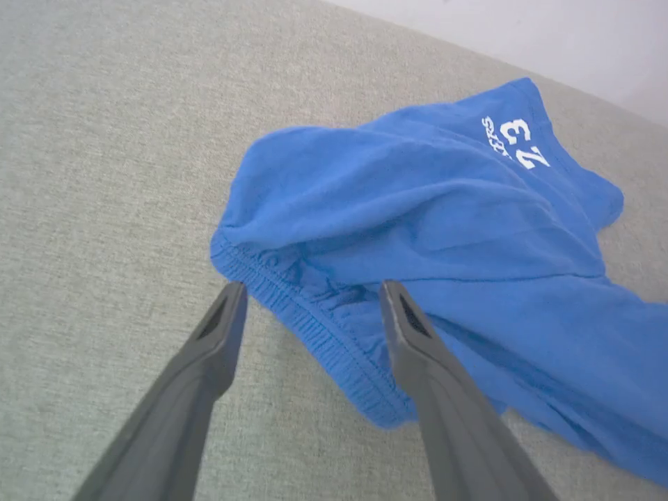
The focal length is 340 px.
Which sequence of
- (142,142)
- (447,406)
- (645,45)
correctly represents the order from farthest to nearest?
(645,45) → (142,142) → (447,406)

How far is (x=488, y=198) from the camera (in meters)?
0.173

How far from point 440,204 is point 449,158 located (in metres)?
0.033

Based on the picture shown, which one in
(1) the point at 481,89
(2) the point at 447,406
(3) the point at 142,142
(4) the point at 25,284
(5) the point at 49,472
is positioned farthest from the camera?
(1) the point at 481,89

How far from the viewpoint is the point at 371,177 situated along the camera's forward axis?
0.553ft

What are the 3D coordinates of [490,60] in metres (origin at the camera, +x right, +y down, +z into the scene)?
(0.168, -0.203, 0.370)

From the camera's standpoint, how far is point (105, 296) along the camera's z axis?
0.159 metres

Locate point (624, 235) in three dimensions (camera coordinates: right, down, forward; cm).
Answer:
(22.9, -1.2, 26.5)

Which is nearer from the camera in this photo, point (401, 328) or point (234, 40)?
point (401, 328)

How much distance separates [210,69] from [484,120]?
20.5cm

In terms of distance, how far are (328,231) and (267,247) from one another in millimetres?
28

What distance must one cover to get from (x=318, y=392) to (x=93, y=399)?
10.0 cm

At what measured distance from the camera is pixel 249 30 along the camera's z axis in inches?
11.11

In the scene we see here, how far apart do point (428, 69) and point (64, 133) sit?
290 millimetres

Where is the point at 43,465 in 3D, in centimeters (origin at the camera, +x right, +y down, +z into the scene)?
(-11.9, 8.8, 12.8)

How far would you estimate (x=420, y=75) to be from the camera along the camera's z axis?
1.009 ft

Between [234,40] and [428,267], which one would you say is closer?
[428,267]

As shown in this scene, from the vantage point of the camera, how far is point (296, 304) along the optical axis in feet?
0.519

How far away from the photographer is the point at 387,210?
6.28 inches

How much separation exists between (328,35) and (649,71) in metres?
0.525

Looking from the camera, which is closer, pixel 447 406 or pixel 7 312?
pixel 447 406

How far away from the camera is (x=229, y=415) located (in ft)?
0.502

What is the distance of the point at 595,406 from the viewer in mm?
176
